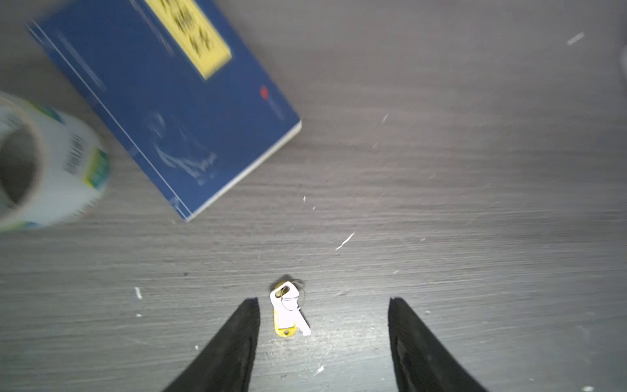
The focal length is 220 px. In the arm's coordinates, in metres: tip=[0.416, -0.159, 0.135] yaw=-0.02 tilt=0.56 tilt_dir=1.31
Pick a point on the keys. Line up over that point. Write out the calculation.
Keys: pixel (288, 311)
Where the gripper would land: (300, 254)
Offset right in the image ~ -0.012 m
Offset up in the image ~ -0.048 m
Image right, in the arm's axes = (cos(yaw), sin(yaw)) = (cos(-0.02), sin(-0.02)) = (1.000, -0.020)
Image up, in the arm's axes = (-sin(yaw), cos(yaw)) = (0.020, 1.000)
Move = offset right * image right + offset up * image up = -0.012 * (1.000, -0.020) + (-0.048) * (0.020, 1.000) = (-0.013, -0.048) m
New position = tip + move = (0.416, -0.159) + (-0.013, -0.048) = (0.403, -0.207) m
Distance to move = sqrt((-0.013)**2 + (-0.048)**2) = 0.050 m
Lined up before the move (within 0.02 m)? 0.050 >= 0.02, so no
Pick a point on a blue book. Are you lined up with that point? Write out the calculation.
Blue book: pixel (162, 101)
Where the gripper would land: (300, 254)
Offset right in the image ~ -0.117 m
Offset up in the image ~ 0.126 m
Image right, in the arm's axes = (cos(yaw), sin(yaw)) = (cos(-0.02), sin(-0.02)) = (1.000, -0.020)
Image up, in the arm's axes = (-sin(yaw), cos(yaw)) = (0.020, 1.000)
Move = offset right * image right + offset up * image up = -0.117 * (1.000, -0.020) + 0.126 * (0.020, 1.000) = (-0.114, 0.128) m
New position = tip + move = (0.416, -0.159) + (-0.114, 0.128) = (0.302, -0.031) m
Distance to move = sqrt((-0.114)**2 + 0.128**2) = 0.171 m
Lined up (within 0.02 m)? 0.171 >= 0.02, so no
